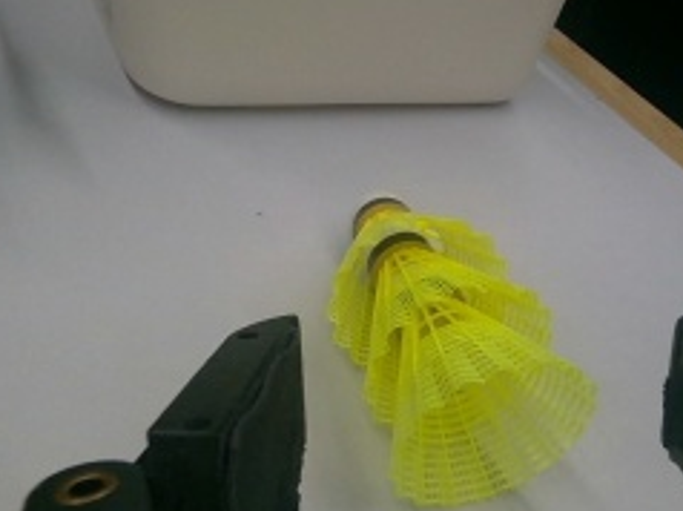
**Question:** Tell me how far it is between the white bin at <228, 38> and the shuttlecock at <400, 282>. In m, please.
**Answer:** About 0.162m.

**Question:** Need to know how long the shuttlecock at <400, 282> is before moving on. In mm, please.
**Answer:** Best guess, 104mm.

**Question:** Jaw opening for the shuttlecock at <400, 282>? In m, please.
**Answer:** I'd estimate 0.062m.

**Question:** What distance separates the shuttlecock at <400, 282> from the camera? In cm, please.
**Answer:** I'd estimate 20.2cm.

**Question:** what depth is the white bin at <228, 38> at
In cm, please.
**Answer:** 28.1cm or so.

